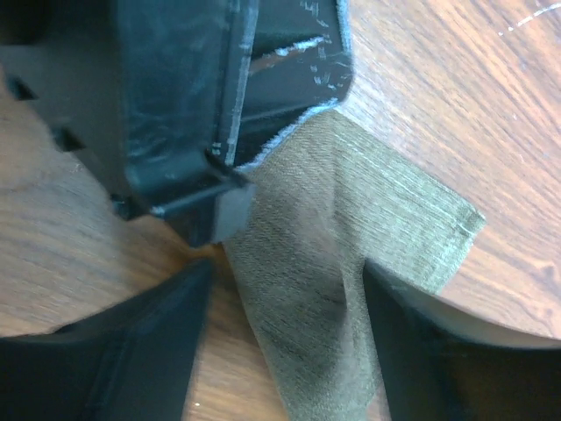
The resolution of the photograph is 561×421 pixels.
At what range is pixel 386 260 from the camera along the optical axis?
17.7 centimetres

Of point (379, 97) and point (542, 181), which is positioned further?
point (542, 181)

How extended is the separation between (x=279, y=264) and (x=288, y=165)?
0.153 ft

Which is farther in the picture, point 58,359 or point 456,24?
point 456,24

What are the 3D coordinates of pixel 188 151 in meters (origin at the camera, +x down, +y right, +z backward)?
(-0.011, -0.016, -0.057)

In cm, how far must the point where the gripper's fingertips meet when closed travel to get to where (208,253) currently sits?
3.4

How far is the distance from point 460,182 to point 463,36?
0.219 ft

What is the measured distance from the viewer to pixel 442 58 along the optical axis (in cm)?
14.8

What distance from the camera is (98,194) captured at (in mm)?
133

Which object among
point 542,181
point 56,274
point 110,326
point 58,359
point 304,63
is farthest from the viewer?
point 542,181

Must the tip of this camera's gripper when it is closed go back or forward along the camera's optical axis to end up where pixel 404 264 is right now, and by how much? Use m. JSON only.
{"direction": "forward", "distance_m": 0.031}

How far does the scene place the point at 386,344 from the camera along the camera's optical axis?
89 mm

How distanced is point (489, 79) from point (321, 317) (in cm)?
13.9

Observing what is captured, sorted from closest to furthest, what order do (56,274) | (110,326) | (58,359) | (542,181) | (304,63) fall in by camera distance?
(58,359) < (110,326) < (304,63) < (56,274) < (542,181)

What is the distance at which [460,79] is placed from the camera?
154 millimetres

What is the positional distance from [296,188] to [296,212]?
0.037ft

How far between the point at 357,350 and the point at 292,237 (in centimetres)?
8.2

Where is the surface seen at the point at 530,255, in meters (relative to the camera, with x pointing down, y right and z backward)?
(0.023, 0.144, -0.202)

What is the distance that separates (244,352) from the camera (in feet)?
0.57

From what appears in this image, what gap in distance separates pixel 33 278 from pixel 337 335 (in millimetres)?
143

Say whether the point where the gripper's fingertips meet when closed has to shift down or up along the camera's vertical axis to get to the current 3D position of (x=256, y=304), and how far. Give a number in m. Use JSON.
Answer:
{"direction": "down", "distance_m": 0.024}

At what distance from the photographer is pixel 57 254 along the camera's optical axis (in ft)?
0.45

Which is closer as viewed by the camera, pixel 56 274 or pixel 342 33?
pixel 342 33

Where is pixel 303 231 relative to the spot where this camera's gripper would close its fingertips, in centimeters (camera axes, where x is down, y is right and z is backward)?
(-1.1, 0.9, -1.0)

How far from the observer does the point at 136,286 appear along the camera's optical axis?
149 mm

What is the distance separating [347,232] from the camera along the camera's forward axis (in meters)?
0.17

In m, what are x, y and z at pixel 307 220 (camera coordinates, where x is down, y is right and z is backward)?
(0.002, 0.009, -0.158)
